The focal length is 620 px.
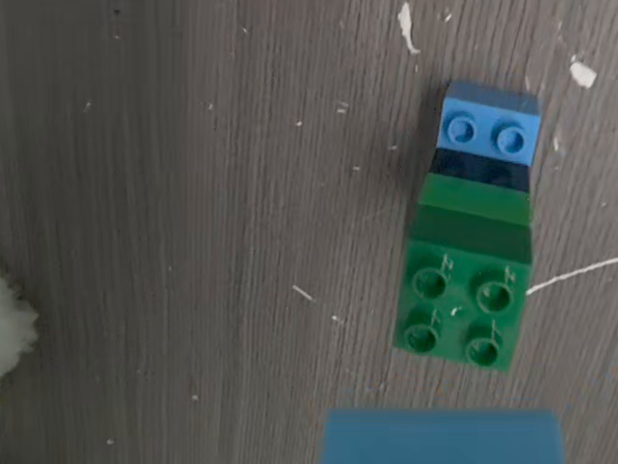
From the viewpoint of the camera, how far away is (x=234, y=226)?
259 mm

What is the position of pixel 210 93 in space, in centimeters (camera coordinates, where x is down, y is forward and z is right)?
(-4.9, 23.7, -3.4)

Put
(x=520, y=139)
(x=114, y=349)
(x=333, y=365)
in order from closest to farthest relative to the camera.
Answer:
(x=520, y=139)
(x=333, y=365)
(x=114, y=349)

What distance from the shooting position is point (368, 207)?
0.775 feet

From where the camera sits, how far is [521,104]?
0.618 feet

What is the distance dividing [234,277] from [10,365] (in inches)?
4.25

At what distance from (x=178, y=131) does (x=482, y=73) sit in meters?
0.117

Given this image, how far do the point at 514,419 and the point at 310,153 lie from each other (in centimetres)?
16.5

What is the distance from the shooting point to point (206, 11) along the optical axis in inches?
8.80

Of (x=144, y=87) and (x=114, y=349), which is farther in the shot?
(x=114, y=349)

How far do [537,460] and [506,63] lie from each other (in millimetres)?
150

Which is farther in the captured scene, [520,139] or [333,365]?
[333,365]

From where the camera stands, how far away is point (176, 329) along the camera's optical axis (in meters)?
0.291

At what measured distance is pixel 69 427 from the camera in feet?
1.108

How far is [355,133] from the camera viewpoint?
8.87 inches

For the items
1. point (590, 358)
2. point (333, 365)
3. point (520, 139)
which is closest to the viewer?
point (520, 139)

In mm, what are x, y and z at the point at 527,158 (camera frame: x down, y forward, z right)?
(-22, 187, 71)

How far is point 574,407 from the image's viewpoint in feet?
0.813

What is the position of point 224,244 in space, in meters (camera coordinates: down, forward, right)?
(0.003, 0.264, -0.031)

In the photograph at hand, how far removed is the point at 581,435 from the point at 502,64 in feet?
0.505

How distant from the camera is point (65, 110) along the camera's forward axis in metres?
0.259

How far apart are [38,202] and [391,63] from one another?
16.1cm
